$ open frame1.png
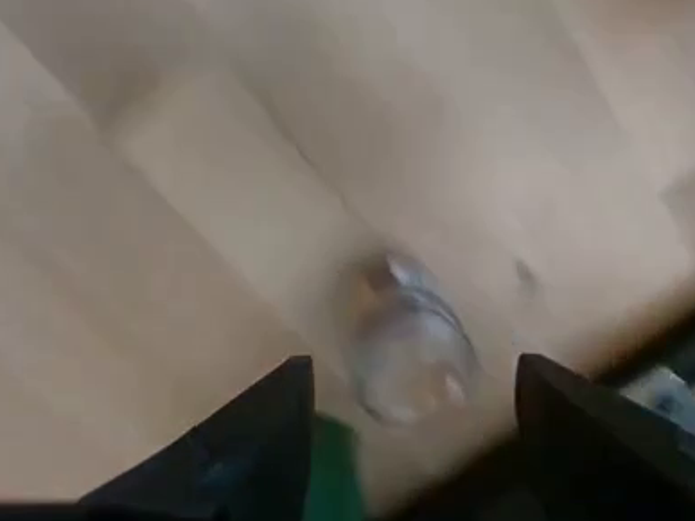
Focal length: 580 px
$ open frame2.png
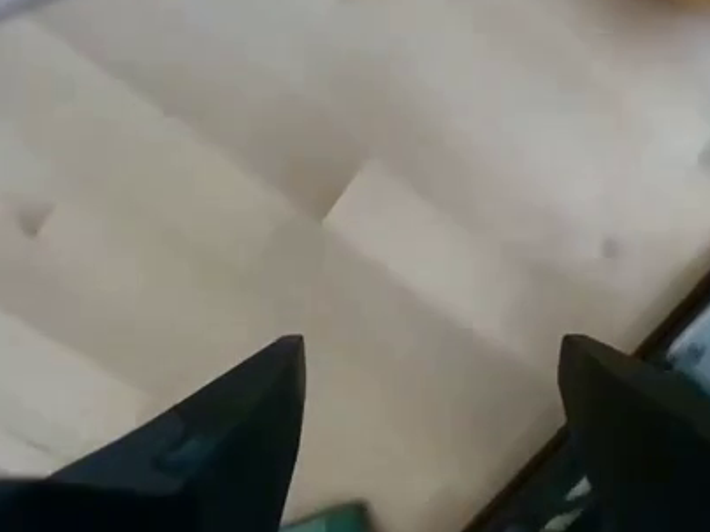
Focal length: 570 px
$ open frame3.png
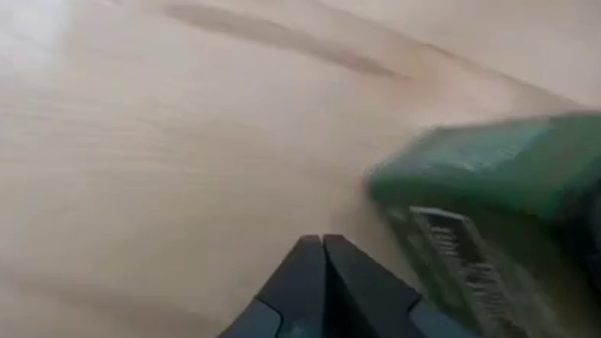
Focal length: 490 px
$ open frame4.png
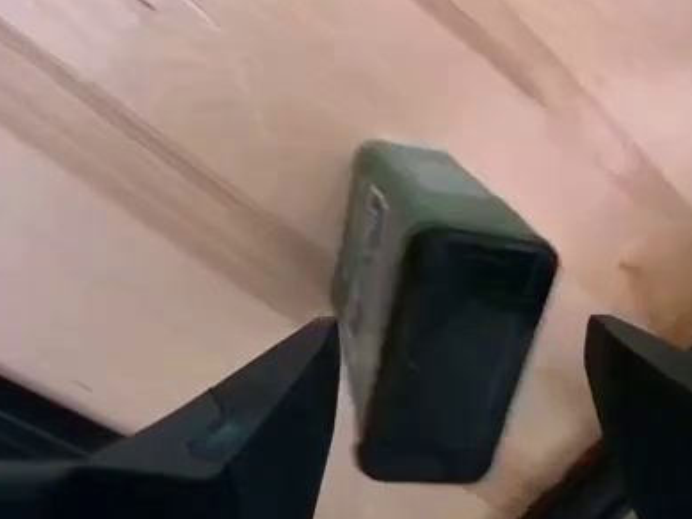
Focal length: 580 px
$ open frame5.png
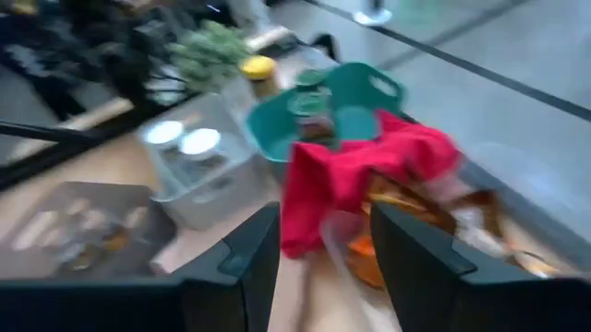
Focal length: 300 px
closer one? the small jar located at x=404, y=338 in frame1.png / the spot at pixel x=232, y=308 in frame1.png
The small jar located at x=404, y=338 in frame1.png.

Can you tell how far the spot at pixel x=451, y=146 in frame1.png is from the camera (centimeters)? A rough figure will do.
Approximately 21 centimeters.

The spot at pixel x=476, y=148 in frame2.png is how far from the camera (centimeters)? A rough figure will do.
Approximately 30 centimeters.

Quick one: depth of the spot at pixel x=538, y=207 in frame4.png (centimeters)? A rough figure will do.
Approximately 21 centimeters.

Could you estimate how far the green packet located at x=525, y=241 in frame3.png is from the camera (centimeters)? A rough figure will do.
Approximately 8 centimeters.

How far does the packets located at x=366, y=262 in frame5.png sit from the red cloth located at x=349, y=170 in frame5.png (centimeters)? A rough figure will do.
Approximately 9 centimeters.

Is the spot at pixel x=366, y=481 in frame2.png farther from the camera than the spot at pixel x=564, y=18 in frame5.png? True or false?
False.

